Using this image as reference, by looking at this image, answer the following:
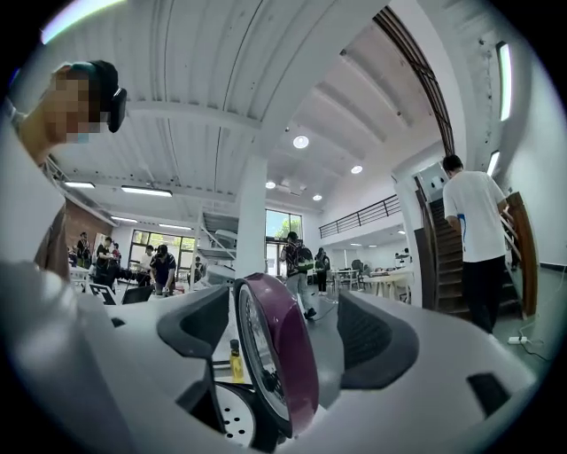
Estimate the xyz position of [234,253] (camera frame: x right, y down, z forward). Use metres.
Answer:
(-0.554, 0.321, 1.459)

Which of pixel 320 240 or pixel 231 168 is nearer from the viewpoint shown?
pixel 231 168

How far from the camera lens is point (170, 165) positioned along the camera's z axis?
1893 millimetres

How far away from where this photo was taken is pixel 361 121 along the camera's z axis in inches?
171.58

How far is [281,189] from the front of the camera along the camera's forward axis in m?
7.08

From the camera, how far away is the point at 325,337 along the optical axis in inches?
62.77

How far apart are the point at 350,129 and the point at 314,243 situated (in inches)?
248.41

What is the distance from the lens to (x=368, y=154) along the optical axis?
241.81 inches

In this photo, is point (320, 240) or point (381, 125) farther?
point (320, 240)

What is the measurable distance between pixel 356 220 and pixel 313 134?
4709 millimetres

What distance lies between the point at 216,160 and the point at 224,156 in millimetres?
191

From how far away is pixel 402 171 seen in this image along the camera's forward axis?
491.2cm

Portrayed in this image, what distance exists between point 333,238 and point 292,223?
2628 millimetres

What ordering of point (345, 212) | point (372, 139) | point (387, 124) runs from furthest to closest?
1. point (345, 212)
2. point (372, 139)
3. point (387, 124)

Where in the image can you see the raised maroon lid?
[283,355]

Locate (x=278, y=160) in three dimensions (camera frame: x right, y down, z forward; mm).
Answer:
(-202, -2992, 5899)

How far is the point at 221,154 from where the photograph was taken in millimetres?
1896

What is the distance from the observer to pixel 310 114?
4288 millimetres
